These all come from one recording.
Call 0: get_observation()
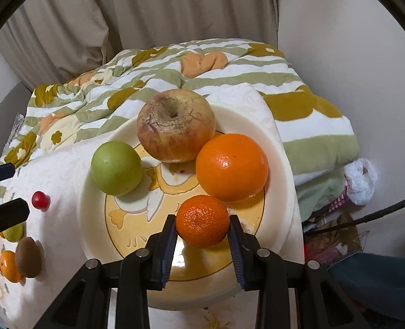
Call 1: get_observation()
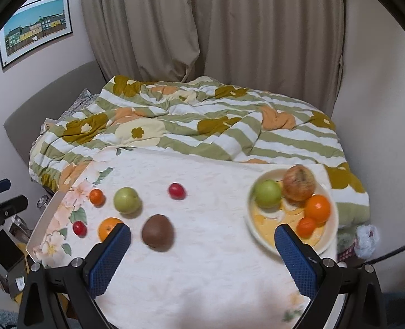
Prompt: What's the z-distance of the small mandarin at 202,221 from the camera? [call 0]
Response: Depth: 9.9 cm.

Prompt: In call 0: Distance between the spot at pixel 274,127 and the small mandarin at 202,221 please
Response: Around 14.0 cm, point to point.

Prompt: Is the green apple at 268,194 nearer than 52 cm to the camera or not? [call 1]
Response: yes

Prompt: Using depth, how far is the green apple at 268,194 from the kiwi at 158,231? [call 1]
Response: I get 19.9 cm.

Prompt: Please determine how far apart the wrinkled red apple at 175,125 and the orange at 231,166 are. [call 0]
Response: About 5.4 cm, straight-line.

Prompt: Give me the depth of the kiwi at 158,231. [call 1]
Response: It's roughly 25.6 cm from the lens.

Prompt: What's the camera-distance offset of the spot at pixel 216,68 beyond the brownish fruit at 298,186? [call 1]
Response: About 97.8 cm.

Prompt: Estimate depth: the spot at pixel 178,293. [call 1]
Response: Estimated at 21.2 cm.

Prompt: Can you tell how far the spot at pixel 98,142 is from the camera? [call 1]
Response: Close to 81.7 cm.

